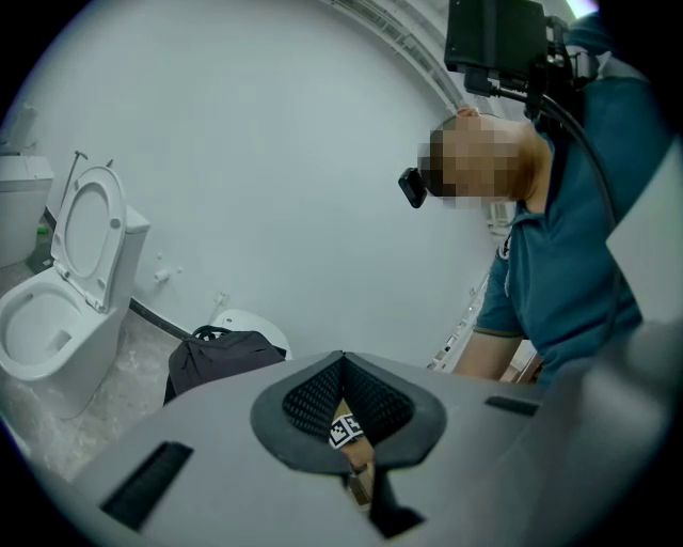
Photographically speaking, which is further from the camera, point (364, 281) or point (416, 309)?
point (416, 309)

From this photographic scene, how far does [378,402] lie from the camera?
0.070 metres

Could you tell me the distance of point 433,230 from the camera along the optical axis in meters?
1.177

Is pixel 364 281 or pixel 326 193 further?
pixel 364 281

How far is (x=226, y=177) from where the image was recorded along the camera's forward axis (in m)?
0.625

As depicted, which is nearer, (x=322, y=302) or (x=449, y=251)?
(x=322, y=302)

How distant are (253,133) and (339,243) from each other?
754mm

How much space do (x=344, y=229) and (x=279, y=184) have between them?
16.82 inches

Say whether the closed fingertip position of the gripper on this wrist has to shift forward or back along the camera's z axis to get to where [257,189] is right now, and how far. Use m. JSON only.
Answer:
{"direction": "forward", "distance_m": 0.588}

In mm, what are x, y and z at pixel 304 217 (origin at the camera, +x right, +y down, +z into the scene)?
(-196, -289, 823)

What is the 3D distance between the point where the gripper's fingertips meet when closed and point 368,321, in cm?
115.7

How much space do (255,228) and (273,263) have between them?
20.8cm

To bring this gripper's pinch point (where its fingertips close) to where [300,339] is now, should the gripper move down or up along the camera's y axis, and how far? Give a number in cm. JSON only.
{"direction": "down", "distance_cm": 41.0}

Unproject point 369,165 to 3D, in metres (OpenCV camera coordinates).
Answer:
(0.168, -0.635, 0.852)

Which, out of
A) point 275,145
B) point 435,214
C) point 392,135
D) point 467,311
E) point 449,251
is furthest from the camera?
point 467,311

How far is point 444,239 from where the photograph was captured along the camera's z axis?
1252mm

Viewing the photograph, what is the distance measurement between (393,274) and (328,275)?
49.2cm

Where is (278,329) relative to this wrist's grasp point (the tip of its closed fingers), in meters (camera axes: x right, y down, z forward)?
(-0.346, 0.255, 0.693)

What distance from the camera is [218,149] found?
55.9 cm

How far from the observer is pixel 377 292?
114.4 centimetres

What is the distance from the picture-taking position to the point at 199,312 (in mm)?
759

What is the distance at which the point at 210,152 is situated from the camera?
1.803ft

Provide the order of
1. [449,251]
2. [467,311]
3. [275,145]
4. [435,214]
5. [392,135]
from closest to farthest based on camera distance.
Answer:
1. [275,145]
2. [392,135]
3. [435,214]
4. [449,251]
5. [467,311]

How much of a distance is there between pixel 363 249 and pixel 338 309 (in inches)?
16.92

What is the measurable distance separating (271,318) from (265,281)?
24.9cm

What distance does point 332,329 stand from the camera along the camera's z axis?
110.8 centimetres

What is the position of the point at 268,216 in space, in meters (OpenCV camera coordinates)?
(-0.371, -0.282, 0.757)
